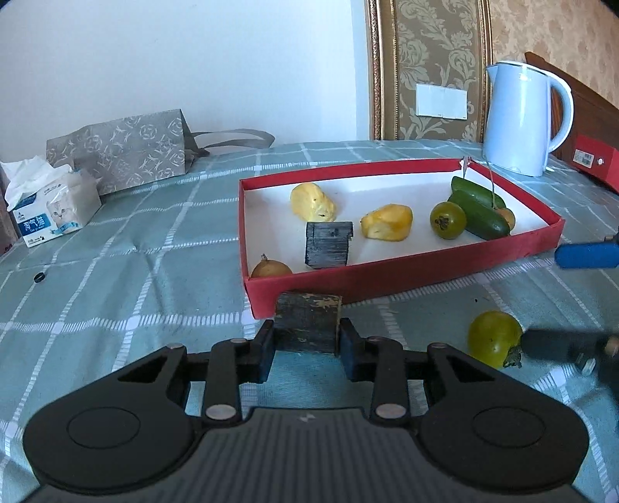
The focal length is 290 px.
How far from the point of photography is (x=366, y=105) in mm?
652

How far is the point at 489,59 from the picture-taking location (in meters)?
0.578

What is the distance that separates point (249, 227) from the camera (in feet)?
0.918

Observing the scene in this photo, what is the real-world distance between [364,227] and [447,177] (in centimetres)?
20.3

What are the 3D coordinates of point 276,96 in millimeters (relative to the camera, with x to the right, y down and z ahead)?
(-81, -423, 677)

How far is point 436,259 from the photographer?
181 millimetres

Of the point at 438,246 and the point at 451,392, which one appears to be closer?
the point at 451,392

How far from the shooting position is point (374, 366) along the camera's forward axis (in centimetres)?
9.8

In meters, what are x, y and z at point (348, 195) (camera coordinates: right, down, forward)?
(0.049, -0.072, 0.329)

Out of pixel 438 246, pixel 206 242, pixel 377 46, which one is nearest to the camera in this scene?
pixel 438 246

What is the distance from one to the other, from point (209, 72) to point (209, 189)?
0.453m

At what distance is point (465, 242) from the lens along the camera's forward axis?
24.2 cm

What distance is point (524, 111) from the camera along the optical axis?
1.294ft

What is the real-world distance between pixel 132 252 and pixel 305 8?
28.70 inches

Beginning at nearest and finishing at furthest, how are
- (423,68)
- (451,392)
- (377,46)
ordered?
(451,392) → (377,46) → (423,68)

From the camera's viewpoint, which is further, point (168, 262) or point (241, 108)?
point (241, 108)

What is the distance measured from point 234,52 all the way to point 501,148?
0.668m

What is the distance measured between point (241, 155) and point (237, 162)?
0.182 feet

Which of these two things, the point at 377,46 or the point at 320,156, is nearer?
the point at 320,156

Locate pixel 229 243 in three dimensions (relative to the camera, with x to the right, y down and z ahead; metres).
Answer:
(-0.073, -0.013, 0.267)

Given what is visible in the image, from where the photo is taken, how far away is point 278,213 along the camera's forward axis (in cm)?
29.9

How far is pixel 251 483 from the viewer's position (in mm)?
39

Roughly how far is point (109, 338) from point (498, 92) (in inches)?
27.87
